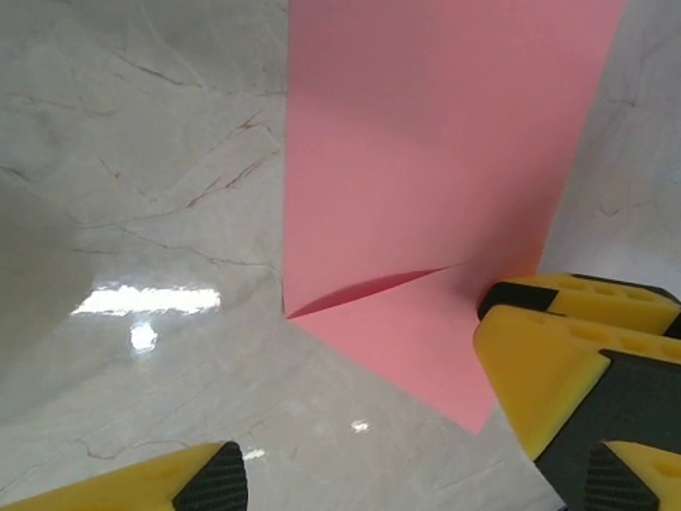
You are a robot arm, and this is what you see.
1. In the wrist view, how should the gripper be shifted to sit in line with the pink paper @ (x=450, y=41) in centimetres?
1.0cm to the right and 6.1cm up to line up with the pink paper.
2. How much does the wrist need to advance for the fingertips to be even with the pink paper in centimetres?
7.9cm or so.
